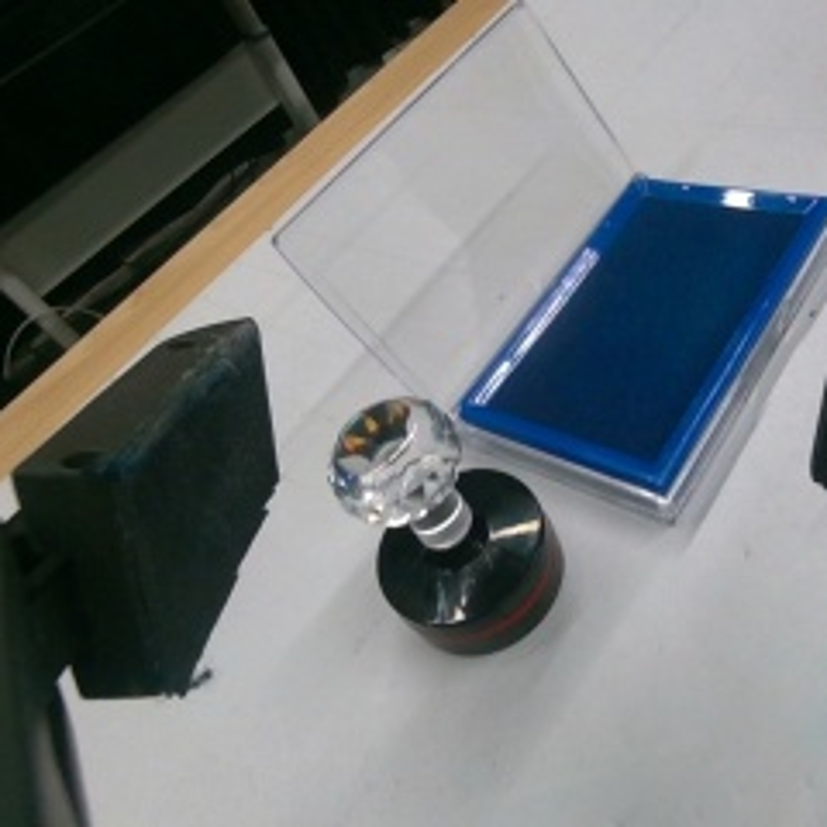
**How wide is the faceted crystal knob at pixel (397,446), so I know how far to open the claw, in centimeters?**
Just about 3.0 centimeters.

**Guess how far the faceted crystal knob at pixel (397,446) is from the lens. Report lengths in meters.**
Looks like 0.180 meters.

